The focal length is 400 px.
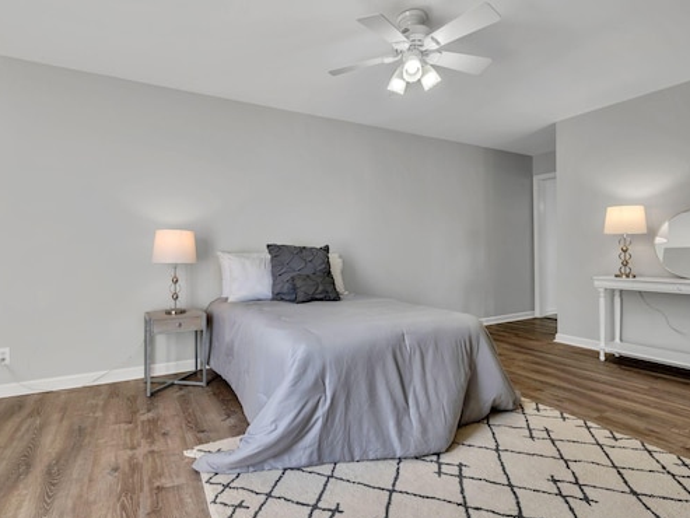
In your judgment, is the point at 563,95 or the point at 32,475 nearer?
the point at 32,475

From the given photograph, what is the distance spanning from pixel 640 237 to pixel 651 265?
27 cm

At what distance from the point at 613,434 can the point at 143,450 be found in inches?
98.5

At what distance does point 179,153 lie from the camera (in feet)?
10.7

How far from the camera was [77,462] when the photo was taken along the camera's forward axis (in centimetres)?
184

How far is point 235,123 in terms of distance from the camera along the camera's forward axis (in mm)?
3525

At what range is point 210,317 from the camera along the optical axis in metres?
3.16

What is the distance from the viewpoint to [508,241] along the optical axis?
5.60m

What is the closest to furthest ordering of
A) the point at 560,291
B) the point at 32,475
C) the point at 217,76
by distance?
1. the point at 32,475
2. the point at 217,76
3. the point at 560,291

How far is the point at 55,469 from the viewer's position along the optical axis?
5.81 ft

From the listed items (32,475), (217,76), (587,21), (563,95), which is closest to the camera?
(32,475)

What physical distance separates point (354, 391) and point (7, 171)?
2.81m

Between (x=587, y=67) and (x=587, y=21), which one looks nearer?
(x=587, y=21)

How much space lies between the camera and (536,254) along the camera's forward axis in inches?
230

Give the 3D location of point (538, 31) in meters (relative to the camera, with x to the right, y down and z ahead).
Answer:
(1.21, -1.43, 2.57)

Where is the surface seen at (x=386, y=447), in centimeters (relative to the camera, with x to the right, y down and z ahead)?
(19, 90, 193)

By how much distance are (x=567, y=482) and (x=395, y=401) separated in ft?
2.57

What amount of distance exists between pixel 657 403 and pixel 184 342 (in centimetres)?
346

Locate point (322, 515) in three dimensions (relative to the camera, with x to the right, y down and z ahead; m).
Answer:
(-0.09, 0.97, 1.51)

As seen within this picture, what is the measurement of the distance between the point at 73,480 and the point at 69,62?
274cm

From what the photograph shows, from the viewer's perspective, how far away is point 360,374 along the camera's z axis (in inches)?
75.8

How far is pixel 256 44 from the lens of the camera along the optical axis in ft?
8.50
